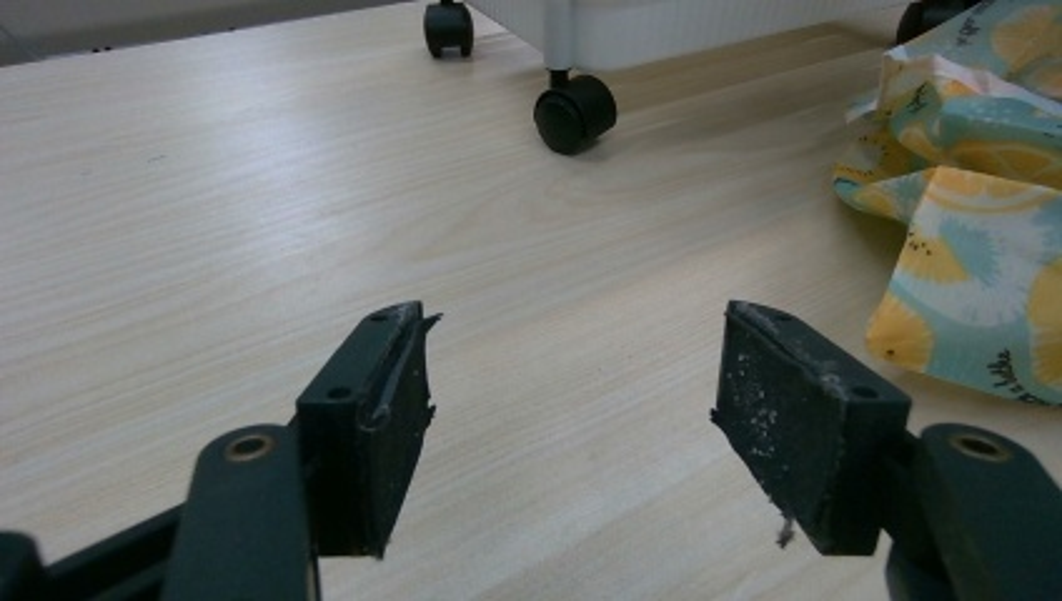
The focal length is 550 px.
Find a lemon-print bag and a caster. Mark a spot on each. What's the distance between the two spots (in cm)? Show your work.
Lemon-print bag: pixel (950, 169), depth ≈ 17.4 cm
Caster: pixel (577, 106), depth ≈ 28.1 cm
Gap in the image plane ≈ 12.6 cm
Depth gap = 28.1 - 17.4 = 10.7 cm
Distance = √(gap in the image plane² + depth gap²) = √(12.6² + 10.7²) = 16.5 cm
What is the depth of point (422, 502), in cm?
16.3
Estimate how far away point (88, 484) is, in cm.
16.6
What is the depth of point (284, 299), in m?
0.22
